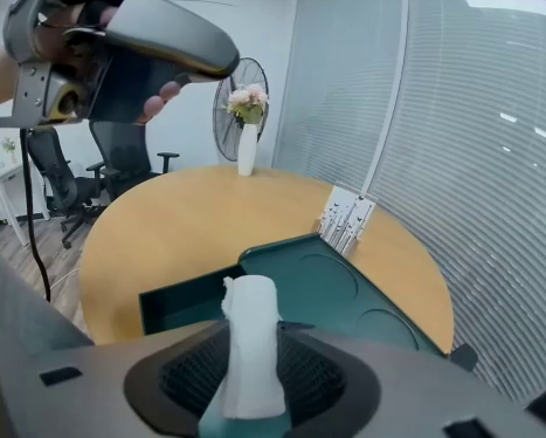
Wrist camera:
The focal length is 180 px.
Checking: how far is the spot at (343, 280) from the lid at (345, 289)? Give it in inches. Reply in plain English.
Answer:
~0.6 inches
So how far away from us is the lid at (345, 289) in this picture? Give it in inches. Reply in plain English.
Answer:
7.8 inches.
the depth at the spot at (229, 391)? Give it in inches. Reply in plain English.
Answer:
Its depth is about 3.1 inches.
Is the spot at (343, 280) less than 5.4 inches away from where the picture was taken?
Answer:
No
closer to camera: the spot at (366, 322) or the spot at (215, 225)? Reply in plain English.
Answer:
I'd say the spot at (366, 322).
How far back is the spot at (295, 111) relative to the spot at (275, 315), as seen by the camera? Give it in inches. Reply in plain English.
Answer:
50.1 inches.
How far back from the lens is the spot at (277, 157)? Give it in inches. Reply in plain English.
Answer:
I'd say 67.6 inches.
